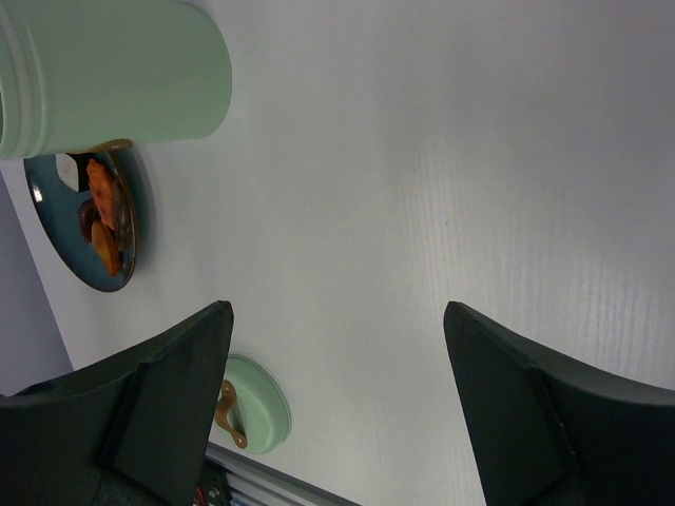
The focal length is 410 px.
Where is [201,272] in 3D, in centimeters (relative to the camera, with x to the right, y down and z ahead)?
(-14.2, 1.5, 42.0)

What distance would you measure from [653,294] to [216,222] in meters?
0.331

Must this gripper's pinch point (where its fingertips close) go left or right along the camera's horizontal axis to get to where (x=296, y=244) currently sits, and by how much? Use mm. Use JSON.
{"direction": "left", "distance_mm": 35}

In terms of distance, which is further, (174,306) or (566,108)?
(174,306)

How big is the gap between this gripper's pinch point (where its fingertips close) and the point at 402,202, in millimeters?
146

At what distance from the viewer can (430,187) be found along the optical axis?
26.4 cm

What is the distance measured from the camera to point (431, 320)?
0.964 ft

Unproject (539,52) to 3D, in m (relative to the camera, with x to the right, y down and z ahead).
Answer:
(0.102, -0.106, 0.210)

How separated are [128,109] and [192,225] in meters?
0.154

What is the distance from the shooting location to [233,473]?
51.8 centimetres

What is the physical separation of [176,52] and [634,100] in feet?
0.894

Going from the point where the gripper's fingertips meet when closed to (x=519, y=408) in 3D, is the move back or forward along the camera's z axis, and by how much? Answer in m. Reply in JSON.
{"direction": "back", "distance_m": 0.062}

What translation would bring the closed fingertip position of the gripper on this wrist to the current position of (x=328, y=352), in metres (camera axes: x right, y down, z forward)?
(-0.010, 0.063, 0.210)

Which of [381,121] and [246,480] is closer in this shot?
[381,121]

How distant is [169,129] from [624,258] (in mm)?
309

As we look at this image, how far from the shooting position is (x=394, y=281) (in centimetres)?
30.0

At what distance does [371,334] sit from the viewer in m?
0.327

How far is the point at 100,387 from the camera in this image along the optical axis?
74 millimetres

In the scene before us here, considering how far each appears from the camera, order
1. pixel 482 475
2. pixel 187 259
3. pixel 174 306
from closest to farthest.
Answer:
pixel 482 475 < pixel 187 259 < pixel 174 306

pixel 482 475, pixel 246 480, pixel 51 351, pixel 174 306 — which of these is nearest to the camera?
pixel 482 475

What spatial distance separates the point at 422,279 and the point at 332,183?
3.73 inches

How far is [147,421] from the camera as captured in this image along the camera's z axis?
3.34 inches

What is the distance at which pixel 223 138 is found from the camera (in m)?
0.347

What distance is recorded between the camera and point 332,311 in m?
0.341

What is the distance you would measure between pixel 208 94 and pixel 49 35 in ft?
0.359

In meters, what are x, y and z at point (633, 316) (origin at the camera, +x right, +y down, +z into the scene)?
(0.161, 0.033, 0.225)

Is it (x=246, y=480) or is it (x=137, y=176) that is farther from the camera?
(x=246, y=480)
